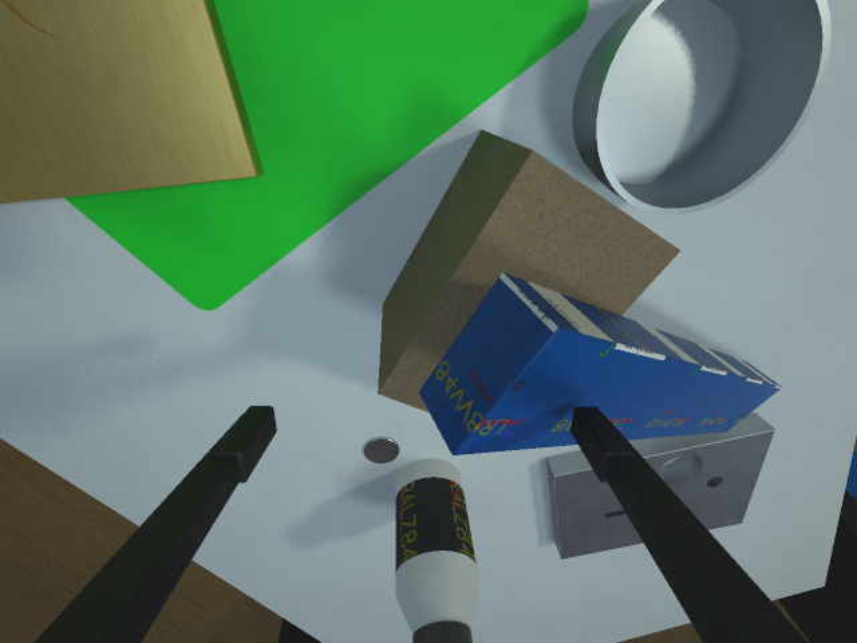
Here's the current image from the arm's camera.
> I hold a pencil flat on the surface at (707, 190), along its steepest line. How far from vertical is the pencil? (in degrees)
4
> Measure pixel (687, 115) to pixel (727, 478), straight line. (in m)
0.25
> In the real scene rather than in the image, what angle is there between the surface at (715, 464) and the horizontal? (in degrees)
0
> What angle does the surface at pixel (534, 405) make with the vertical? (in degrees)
67
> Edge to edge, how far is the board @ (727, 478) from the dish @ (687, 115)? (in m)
0.17
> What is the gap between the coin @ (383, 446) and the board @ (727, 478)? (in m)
0.10
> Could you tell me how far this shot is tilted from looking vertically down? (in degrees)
31
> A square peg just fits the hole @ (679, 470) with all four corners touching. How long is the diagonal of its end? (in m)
0.03
